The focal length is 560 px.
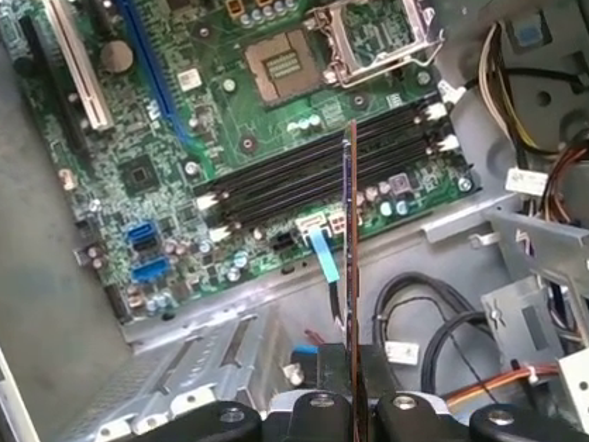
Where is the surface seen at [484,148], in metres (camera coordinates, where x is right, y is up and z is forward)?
(0.124, 0.047, 0.357)

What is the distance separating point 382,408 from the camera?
12.1 cm

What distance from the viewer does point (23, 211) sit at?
311 millimetres

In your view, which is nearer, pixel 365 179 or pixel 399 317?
pixel 365 179

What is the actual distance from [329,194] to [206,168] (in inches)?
3.13

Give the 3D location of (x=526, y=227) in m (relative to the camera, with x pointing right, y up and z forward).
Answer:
(0.121, -0.003, 0.287)

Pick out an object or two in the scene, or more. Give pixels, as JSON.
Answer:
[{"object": "ram", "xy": [348, 254]}]

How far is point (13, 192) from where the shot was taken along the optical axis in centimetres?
30.8

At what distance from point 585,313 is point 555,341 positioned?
61mm

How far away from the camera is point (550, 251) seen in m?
0.274

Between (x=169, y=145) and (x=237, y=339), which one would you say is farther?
(x=169, y=145)

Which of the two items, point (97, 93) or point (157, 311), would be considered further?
point (157, 311)

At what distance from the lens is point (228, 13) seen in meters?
0.344

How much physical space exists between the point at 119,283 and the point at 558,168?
0.909 ft

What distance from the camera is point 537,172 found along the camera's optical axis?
0.346m

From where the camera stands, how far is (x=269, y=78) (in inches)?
13.60

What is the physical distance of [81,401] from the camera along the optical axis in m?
0.295

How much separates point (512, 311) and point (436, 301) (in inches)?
2.48
